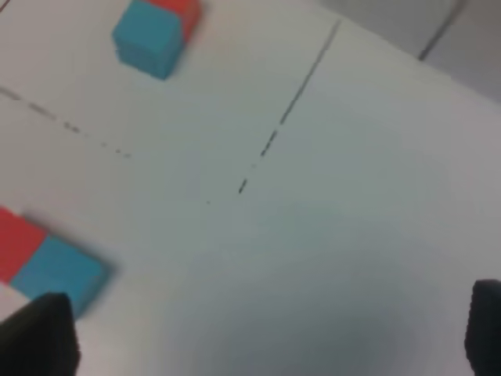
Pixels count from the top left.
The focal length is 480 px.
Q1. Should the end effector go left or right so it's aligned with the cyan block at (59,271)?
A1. Easy: left.

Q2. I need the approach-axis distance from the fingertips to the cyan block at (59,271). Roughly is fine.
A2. Approximately 17 cm.

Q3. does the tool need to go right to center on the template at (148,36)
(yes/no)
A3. no

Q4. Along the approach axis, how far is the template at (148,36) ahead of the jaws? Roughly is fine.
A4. 30 cm forward.

